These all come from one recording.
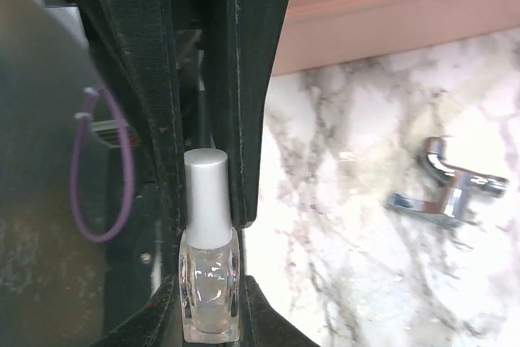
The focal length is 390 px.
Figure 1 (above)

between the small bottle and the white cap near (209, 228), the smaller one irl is the white cap.
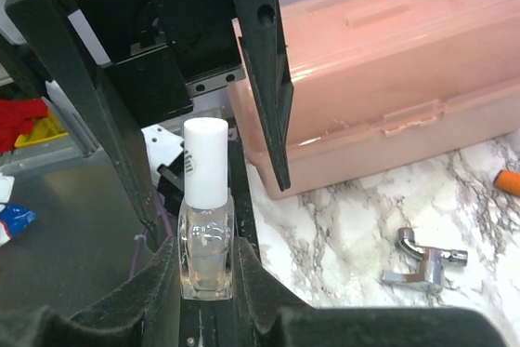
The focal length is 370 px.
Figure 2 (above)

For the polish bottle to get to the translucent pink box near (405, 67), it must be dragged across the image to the right.
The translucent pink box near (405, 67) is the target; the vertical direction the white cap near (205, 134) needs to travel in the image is up.
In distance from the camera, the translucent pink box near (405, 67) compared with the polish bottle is farther.
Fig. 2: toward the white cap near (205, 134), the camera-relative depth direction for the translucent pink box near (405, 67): closer
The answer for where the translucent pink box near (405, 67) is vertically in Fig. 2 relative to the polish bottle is up.
